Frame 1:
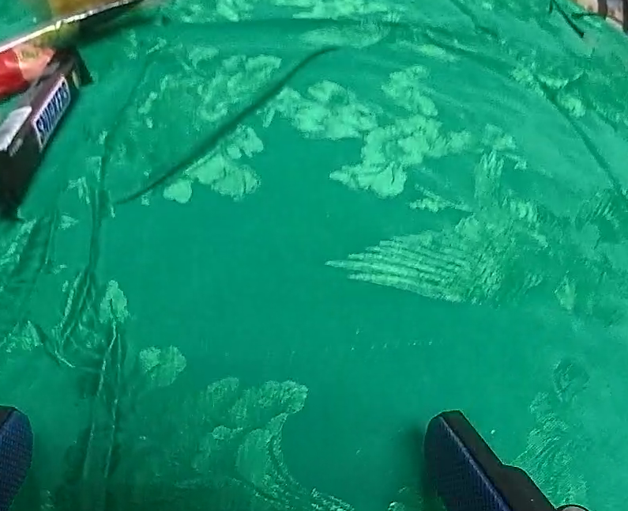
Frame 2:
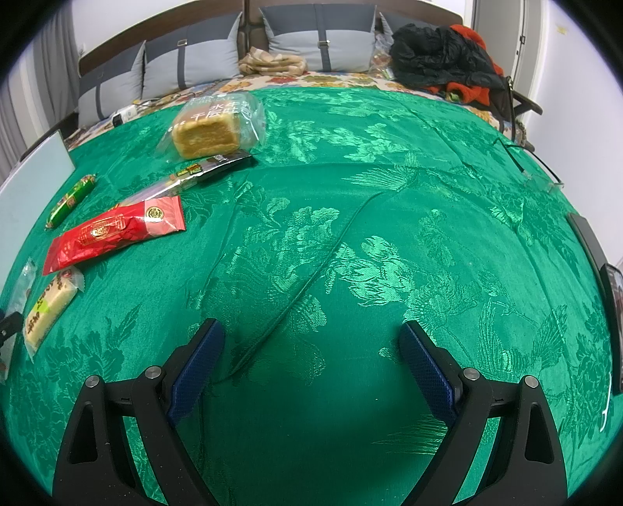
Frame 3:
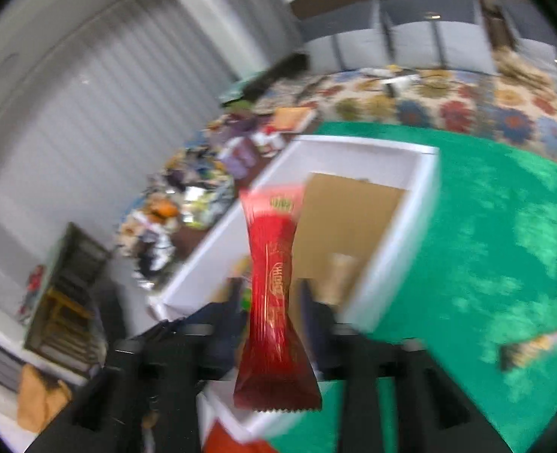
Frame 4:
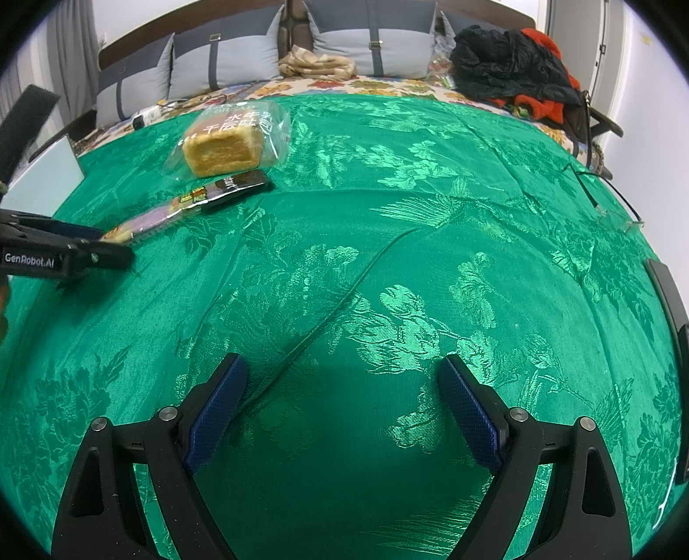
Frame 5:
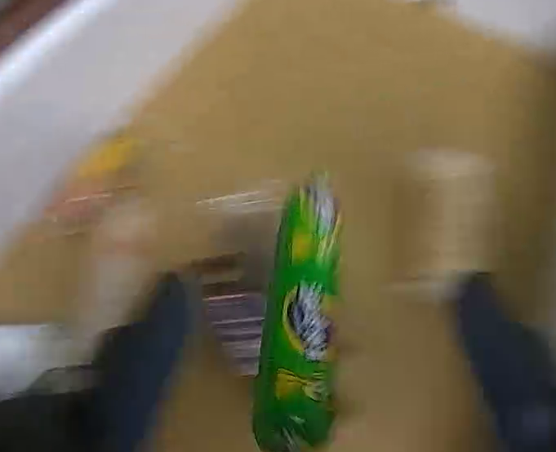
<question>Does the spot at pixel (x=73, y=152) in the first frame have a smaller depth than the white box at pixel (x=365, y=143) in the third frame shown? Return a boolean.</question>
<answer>True</answer>
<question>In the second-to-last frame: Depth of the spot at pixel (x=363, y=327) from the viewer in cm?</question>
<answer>12.8</answer>
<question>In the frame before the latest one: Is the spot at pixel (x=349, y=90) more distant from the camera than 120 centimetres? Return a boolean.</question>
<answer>False</answer>
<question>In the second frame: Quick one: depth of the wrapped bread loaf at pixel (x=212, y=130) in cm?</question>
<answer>20.4</answer>
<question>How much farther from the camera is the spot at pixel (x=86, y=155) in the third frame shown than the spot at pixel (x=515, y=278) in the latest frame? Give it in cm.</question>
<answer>122.3</answer>
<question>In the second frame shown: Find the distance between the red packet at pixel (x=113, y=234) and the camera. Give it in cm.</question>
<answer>13.1</answer>
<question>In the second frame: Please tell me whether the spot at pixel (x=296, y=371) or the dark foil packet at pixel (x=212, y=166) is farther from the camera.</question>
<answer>dark foil packet at pixel (x=212, y=166)</answer>
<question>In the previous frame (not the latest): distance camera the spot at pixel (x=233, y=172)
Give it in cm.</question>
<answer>22.5</answer>
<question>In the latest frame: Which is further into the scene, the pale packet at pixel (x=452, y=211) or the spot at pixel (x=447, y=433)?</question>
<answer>pale packet at pixel (x=452, y=211)</answer>
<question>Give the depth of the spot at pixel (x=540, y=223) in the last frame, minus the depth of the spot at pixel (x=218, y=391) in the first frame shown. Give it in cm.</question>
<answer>18.0</answer>
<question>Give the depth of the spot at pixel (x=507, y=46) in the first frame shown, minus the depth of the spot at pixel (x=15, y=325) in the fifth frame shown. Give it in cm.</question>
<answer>6.1</answer>
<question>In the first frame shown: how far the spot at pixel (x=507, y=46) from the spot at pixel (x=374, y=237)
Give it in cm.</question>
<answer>24.0</answer>
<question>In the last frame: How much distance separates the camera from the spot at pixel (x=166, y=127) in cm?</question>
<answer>32.4</answer>
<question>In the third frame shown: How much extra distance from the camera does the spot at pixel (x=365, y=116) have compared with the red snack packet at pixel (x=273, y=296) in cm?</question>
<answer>74.7</answer>
